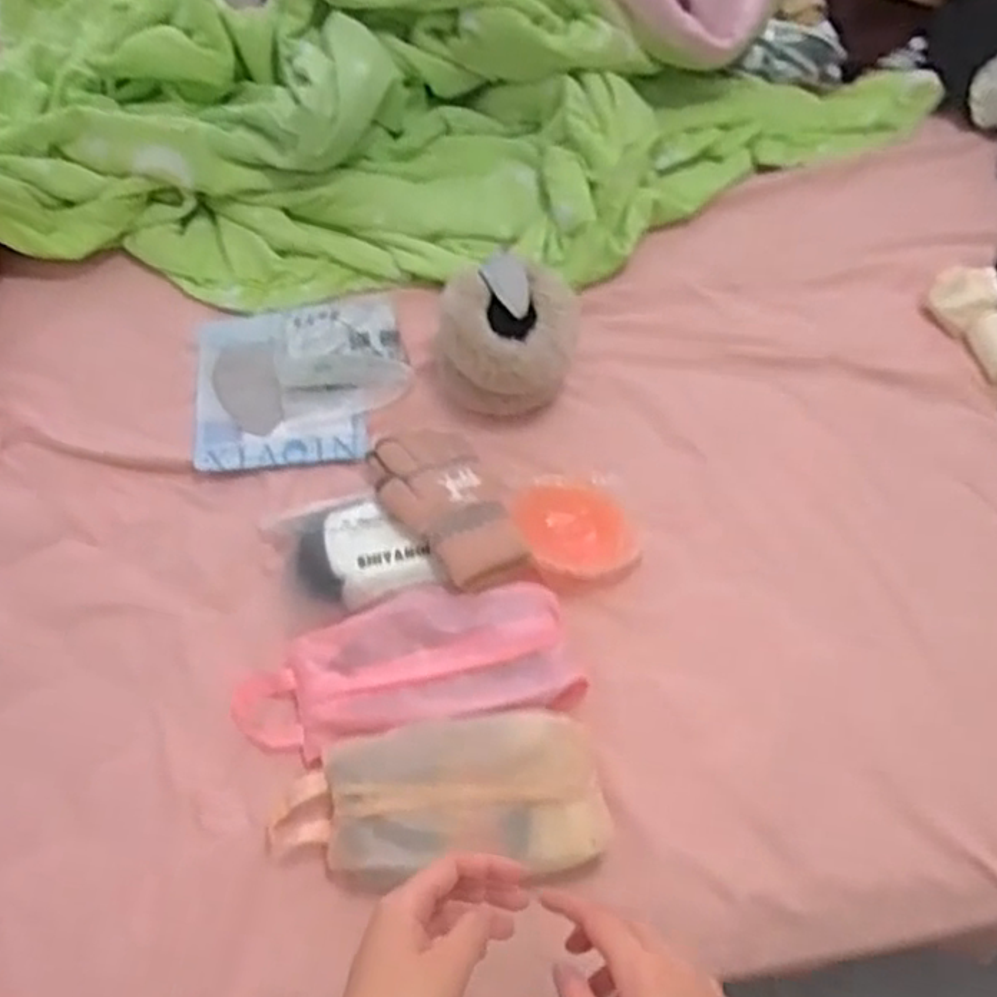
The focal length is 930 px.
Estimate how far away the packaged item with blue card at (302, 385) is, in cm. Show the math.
Opposite edges: (196, 381), (410, 381)
Real size ≈ 22.8 cm
Size in pixels = 410 − 196 = 214 px
Depth = focal length × real size ÷ size in pixels = 930 × 22.8 ÷ 214 = 99.1 cm
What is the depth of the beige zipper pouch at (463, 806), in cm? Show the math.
Opposite edges: (270, 827), (608, 806)
Real size ≈ 28.0 cm
Size in pixels = √((608 − 270)² + (827 − 806)²) = 339 px
Depth = focal length × real size ÷ size in pixels = 930 × 28.0 ÷ 339 = 76.8 cm
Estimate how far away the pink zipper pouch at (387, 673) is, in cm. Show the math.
Opposite edges: (234, 706), (565, 631)
Real size ≈ 30.5 cm
Size in pixels = √((565 − 234)² + (706 − 631)²) = 339 px
Depth = focal length × real size ÷ size in pixels = 930 × 30.5 ÷ 339 = 83.7 cm
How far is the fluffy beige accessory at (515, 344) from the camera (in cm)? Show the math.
Opposite edges: (505, 251), (505, 418)
Real size ≈ 16.9 cm
Size in pixels = 418 − 251 = 167 px
Depth = focal length × real size ÷ size in pixels = 930 × 16.9 ÷ 167 = 94.1 cm
